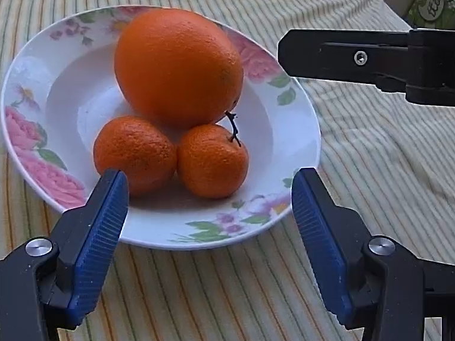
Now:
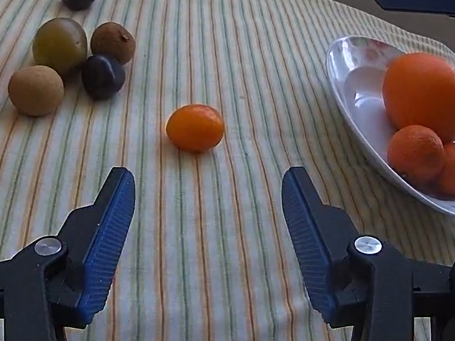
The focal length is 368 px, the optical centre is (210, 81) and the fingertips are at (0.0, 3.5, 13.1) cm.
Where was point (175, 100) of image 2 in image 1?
out of view
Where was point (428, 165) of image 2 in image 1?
[135, 174]
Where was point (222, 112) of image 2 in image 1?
out of view
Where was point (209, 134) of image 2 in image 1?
out of view
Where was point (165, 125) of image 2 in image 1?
out of view
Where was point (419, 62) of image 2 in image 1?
[148, 31]
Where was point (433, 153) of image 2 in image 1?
[135, 157]
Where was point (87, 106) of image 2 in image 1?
out of view
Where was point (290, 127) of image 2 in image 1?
out of view
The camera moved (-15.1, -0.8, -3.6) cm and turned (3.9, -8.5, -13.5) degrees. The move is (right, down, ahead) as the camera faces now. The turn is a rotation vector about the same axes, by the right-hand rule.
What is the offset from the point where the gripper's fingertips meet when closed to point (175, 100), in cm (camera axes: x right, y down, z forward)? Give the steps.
Same point in image 1: out of view, so can't triangulate
Estimated depth ~ 20.8 cm
Right of the camera = (x - centre x) * depth / focal length = (175 - 210) * 20.8 / 368 = -2.0 cm
Down from the camera = (y - centre y) * depth / focal length = (100 - 81) * 20.8 / 368 = 1.1 cm
Offset = (right, down, depth) - fingertips = (-2.0, 1.1, 20.8) - (0.0, 3.5, 13.1) = (-2.0, -2.4, 7.7) cm
Is that point where the fingertips would close? no
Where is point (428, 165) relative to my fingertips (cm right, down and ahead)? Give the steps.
Same point in image 1: (135, 174)
Lens distortion: too large to triangulate
Estimated depth ~ 18.9 cm
Right of the camera ~ 13.1 cm
Down from the camera ~ 5.1 cm
Offset = (right, down, depth) - fingertips = (13.1, 5.1, 18.9) - (0.0, 3.5, 13.1) = (13.1, 1.6, 5.8) cm
Is that point where the fingertips would close? no
